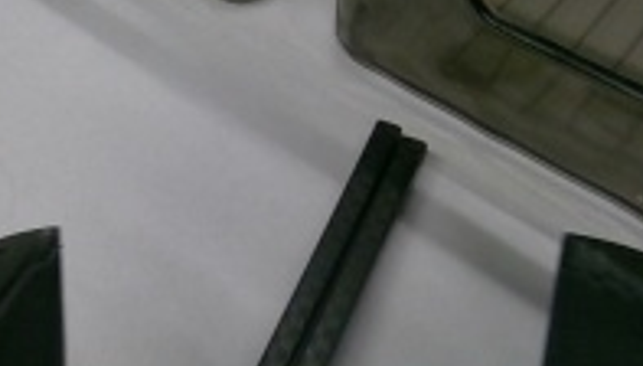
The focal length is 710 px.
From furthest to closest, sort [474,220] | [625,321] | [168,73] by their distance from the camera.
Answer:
1. [168,73]
2. [474,220]
3. [625,321]

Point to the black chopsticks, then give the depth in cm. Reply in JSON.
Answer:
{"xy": [301, 351], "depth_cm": 13.5}

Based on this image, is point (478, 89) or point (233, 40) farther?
point (233, 40)

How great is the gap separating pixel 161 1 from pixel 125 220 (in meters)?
0.068

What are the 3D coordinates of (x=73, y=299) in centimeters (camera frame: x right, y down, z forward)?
(-5.3, 2.5, 14.4)

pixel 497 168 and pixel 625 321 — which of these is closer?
pixel 625 321

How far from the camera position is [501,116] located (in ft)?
0.518

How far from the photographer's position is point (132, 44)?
0.183m

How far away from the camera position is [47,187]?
0.159 m

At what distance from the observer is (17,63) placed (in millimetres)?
180

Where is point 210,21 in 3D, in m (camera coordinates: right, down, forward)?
(-0.030, -0.042, 0.186)

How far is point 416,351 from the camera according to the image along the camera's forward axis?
13.9 centimetres

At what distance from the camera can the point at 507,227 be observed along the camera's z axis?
15.4 cm

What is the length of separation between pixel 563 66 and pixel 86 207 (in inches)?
4.03

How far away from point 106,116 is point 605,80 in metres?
0.109

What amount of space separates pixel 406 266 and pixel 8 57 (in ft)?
0.384

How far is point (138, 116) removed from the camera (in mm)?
170

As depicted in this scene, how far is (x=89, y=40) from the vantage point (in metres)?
0.184
